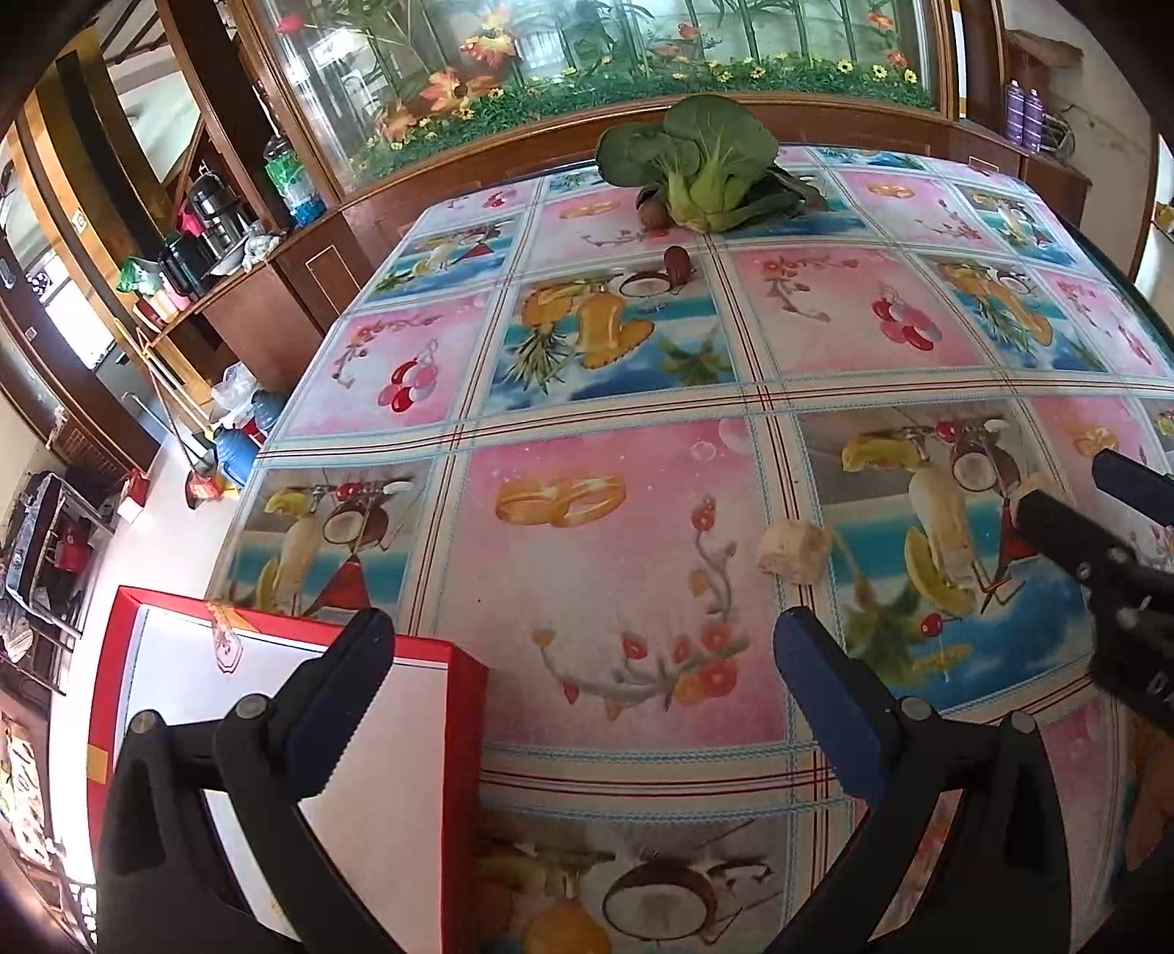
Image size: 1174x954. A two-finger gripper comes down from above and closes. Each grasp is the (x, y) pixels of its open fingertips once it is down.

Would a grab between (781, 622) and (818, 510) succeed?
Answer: Yes

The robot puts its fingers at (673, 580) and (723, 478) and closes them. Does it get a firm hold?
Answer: No

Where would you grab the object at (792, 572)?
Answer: [[766, 604], [811, 516]]

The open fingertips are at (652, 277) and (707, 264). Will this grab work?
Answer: Yes

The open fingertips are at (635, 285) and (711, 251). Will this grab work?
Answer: Yes

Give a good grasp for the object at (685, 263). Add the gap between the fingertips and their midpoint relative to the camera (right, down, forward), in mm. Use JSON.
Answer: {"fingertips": [[650, 274], [707, 264]], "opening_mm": 36, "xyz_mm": [59, -131, 251]}

